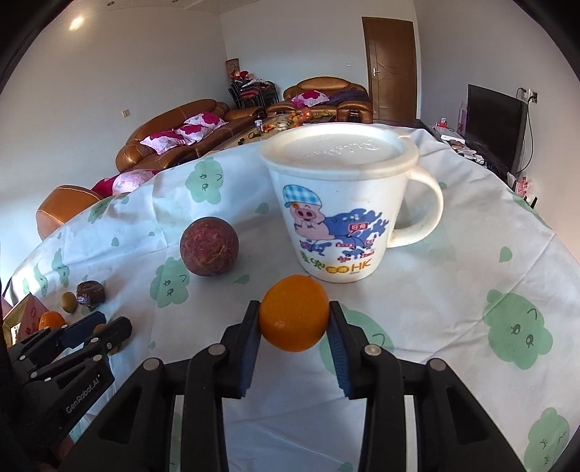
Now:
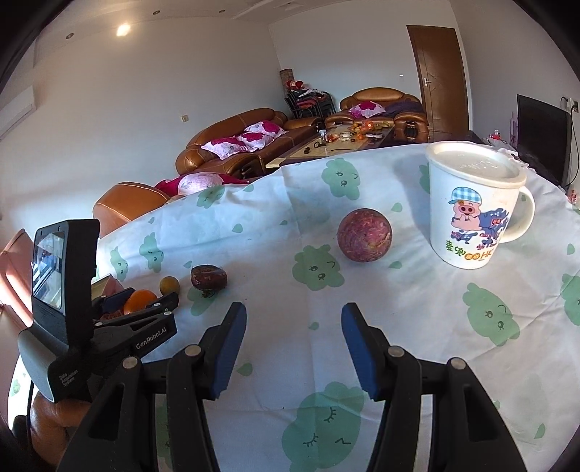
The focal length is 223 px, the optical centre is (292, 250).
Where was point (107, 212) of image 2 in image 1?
[46, 219]
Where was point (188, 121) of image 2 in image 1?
[129, 116]
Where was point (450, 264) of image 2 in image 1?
[315, 276]
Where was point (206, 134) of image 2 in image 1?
[145, 129]
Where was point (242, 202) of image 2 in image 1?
[118, 215]
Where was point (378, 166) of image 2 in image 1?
[245, 163]
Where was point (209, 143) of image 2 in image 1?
[148, 138]
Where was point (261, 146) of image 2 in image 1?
[199, 138]
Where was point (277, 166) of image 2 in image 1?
hidden
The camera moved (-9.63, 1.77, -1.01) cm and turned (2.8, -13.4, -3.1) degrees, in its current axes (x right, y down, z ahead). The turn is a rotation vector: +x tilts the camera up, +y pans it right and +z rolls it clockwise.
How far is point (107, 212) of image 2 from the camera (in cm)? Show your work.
Same point in image 1: (46, 219)
Lens distortion: too large to triangulate
Estimated depth ≈ 100.0 cm
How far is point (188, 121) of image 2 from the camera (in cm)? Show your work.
Same point in image 1: (129, 116)
Lens distortion: too large to triangulate
Estimated depth ≈ 230.1 cm
